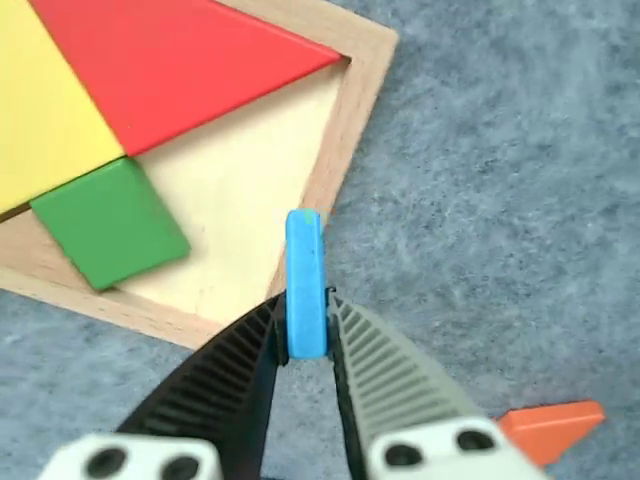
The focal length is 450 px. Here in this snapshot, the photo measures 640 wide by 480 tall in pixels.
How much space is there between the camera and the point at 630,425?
18.0 centimetres

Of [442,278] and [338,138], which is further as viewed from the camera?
[442,278]

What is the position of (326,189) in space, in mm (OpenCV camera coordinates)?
(2, -16, 139)

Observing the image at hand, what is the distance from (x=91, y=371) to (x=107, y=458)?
0.406 ft

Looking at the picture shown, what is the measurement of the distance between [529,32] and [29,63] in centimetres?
13.9

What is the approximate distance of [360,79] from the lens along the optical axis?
0.125m

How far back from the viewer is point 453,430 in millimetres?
75

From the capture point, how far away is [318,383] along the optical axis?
178 mm

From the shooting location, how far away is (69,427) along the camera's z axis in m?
0.193

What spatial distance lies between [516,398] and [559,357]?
23 millimetres

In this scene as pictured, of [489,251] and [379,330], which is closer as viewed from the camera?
[379,330]

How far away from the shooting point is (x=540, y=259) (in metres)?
0.153

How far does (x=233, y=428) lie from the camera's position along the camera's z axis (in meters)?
0.083

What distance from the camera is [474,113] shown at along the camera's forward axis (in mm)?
135

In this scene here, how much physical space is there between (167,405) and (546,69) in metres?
0.130

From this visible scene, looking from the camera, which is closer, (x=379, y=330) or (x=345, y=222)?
(x=379, y=330)

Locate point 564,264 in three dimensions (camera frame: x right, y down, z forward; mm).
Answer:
(83, 8, 153)
